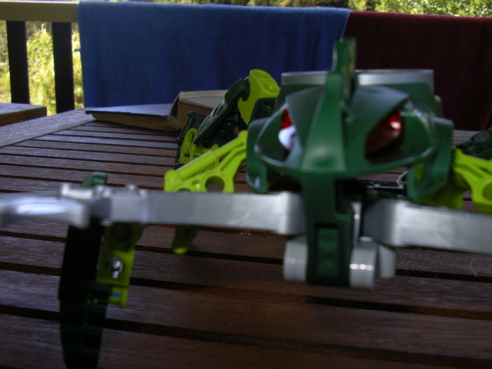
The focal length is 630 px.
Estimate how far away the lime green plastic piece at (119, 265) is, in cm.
15.4
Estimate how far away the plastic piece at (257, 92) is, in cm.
25.7
